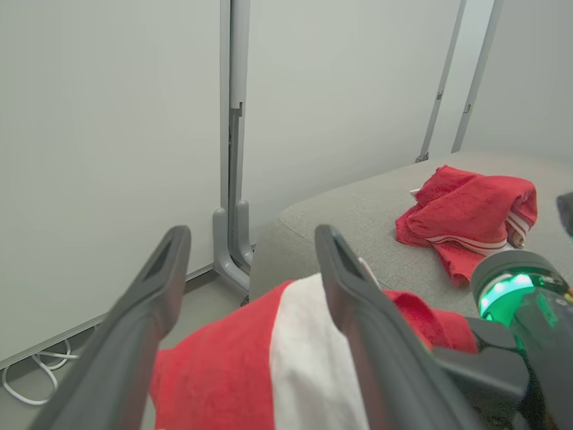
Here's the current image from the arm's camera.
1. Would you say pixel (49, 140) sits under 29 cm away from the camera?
no
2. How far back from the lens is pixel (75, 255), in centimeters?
roughly 61 cm
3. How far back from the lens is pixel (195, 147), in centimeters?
roughly 72 cm
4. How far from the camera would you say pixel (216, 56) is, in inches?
roughly 27 in
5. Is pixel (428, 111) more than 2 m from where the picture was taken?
no
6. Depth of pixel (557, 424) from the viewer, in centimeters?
roughly 10 cm
